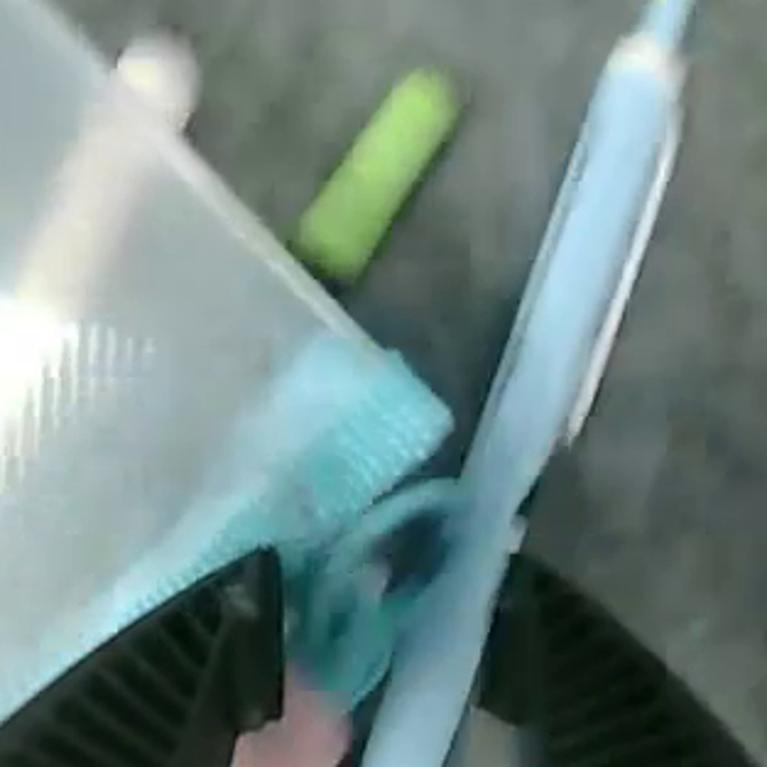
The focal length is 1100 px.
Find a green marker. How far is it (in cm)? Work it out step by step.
Position in the image: (378, 172)
Edges: (313, 271), (444, 75)
Span in pixels = √((444 - 313)² + (271 - 75)²) = 236 px
Real span ≈ 3.2 cm
Distance from the camera = focal length × real span / span in pixels = 1100 × 3.2 / 236 = 14.9 cm
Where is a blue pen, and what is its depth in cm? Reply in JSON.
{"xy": [550, 319], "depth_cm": 14.7}
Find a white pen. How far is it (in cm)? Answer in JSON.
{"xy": [113, 160], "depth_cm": 14.4}
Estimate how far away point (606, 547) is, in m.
0.157
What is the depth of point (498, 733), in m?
0.158
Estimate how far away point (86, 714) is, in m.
0.099
